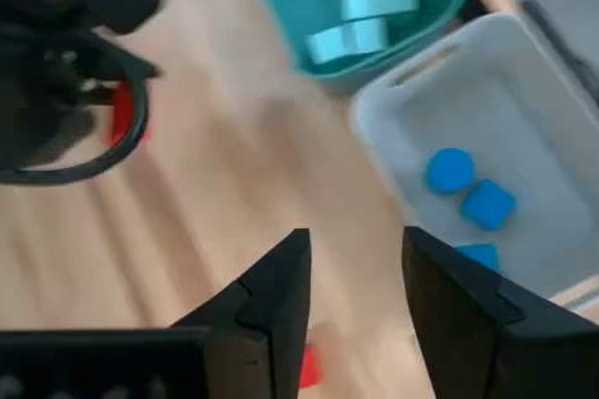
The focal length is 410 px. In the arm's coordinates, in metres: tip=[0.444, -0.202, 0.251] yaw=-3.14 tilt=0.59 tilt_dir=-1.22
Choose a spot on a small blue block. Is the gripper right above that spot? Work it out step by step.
Small blue block: at (488, 206)
Going straight down, the gripper lands at: (399, 249)
Offset right in the image ~ 0.070 m
Offset up in the image ~ 0.033 m
Image right, in the arm's axes = (cos(yaw), sin(yaw)) = (cos(-3.14), sin(-3.14)) = (-1.000, -0.002)
Image up, in the arm's axes = (-sin(yaw), cos(yaw)) = (0.002, -1.000)
Move = offset right * image right + offset up * image up = 0.070 * (-1.000, -0.002) + 0.033 * (0.002, -1.000) = (-0.070, -0.033) m
New position = tip + move = (0.444, -0.202) + (-0.070, -0.033) = (0.374, -0.235) m
Length of the move = sqrt((-0.070)**2 + (-0.033)**2) = 0.077 m
Lined up (within 0.02 m)? 0.077 >= 0.02, so no
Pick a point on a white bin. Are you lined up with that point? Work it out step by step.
White bin: at (483, 97)
Going straight down, the gripper lands at: (399, 249)
Offset right in the image ~ 0.077 m
Offset up in the image ~ 0.133 m
Image right, in the arm's axes = (cos(yaw), sin(yaw)) = (cos(-3.14), sin(-3.14)) = (-1.000, -0.002)
Image up, in the arm's axes = (-sin(yaw), cos(yaw)) = (0.002, -1.000)
Move = offset right * image right + offset up * image up = 0.077 * (-1.000, -0.002) + 0.133 * (0.002, -1.000) = (-0.077, -0.133) m
New position = tip + move = (0.444, -0.202) + (-0.077, -0.133) = (0.367, -0.335) m
Length of the move = sqrt((-0.077)**2 + (-0.133)**2) = 0.154 m
Lined up (within 0.02 m)? 0.154 >= 0.02, so no
